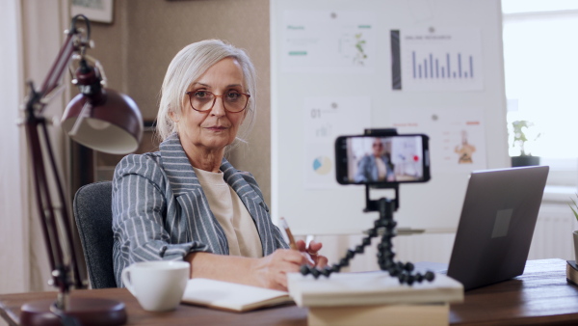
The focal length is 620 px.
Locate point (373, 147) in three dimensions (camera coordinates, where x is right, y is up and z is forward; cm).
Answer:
(11, 2, 84)

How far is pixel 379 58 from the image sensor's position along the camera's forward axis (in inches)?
100.0

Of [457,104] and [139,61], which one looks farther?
[139,61]

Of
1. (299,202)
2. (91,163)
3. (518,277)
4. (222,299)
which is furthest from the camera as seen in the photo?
(91,163)

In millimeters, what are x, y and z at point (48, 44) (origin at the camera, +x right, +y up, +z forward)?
(-1054, 518, 2709)

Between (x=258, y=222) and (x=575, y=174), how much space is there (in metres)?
2.37

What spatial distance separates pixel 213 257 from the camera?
116 cm

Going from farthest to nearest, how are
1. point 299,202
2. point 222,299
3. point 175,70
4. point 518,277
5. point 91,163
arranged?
point 91,163 → point 299,202 → point 175,70 → point 518,277 → point 222,299

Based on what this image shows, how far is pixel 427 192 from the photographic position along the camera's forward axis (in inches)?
99.8

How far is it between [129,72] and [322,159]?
1.41 m

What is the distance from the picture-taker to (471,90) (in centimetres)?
257

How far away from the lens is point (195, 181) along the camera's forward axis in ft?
4.74

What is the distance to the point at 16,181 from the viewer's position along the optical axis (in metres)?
2.55

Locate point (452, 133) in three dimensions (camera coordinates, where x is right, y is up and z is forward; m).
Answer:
(0.67, 0.12, 2.55)

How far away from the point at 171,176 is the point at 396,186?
72 cm

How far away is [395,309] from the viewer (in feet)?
2.54

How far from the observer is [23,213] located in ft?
8.44

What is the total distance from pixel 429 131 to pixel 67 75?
5.34 feet

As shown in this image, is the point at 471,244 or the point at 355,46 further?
the point at 355,46

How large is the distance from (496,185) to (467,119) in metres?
1.56

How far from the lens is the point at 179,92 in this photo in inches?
60.1

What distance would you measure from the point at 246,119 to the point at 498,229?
2.88ft

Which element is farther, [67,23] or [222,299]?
[67,23]
